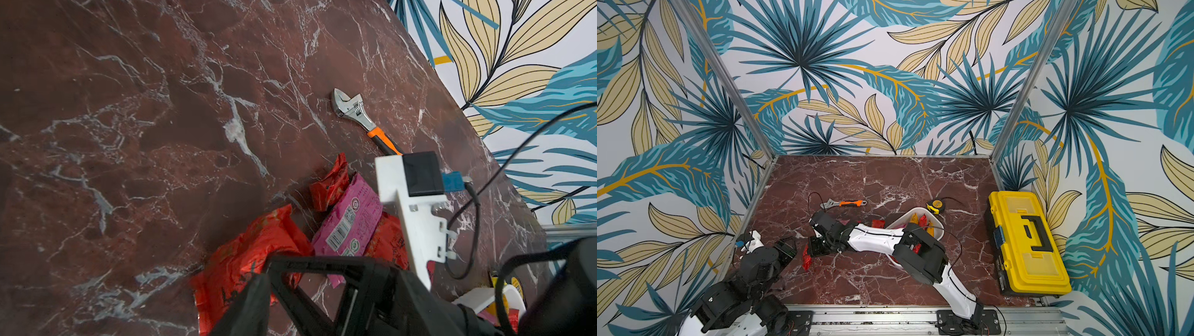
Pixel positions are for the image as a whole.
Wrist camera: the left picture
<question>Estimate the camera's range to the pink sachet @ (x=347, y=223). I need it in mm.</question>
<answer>294 millimetres.</answer>
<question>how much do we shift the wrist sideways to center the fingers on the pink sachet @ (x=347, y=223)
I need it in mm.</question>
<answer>Right: 18 millimetres.</answer>
